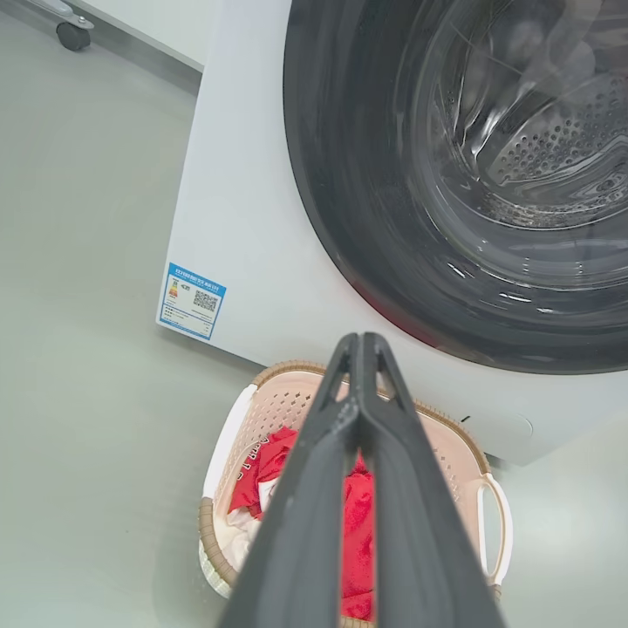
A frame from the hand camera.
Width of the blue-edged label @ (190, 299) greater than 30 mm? Yes.
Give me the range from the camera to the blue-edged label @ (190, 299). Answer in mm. 526 mm.
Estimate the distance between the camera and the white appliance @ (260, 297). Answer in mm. 505 mm.
